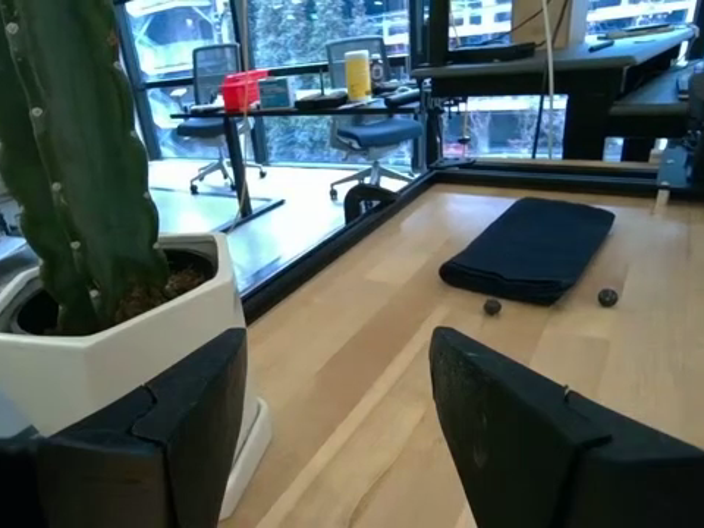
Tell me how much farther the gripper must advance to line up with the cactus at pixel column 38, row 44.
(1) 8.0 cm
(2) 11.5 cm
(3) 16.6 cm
2
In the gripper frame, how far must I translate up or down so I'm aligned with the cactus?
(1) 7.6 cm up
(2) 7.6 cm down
1
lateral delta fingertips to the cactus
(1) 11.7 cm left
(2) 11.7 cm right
1
